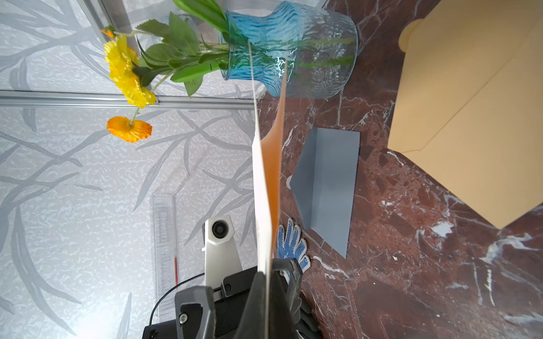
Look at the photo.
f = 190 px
Input: Determine whether the grey envelope at (325,188) or the tan envelope at (470,117) is closer to the camera. Tell me briefly.
Output: The closer one is the tan envelope.
